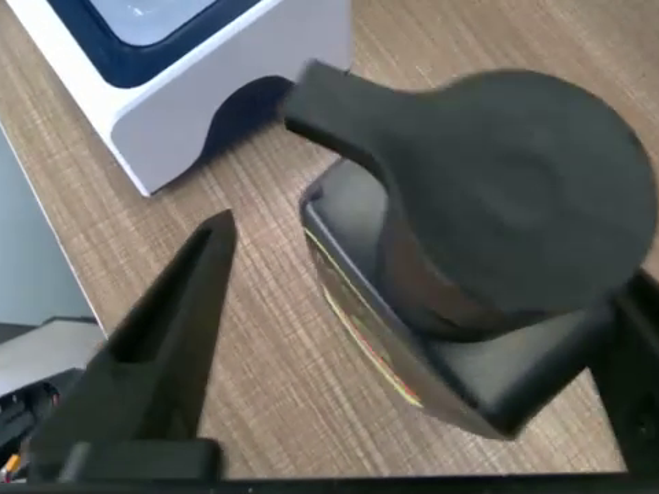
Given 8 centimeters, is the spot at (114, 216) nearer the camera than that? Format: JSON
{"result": false}
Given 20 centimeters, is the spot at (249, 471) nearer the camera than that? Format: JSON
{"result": true}
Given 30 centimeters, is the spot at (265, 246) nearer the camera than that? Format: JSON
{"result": true}
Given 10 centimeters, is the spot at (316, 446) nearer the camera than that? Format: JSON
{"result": false}
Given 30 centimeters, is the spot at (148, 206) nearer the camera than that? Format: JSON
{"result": true}
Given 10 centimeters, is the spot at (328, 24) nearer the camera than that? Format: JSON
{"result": false}
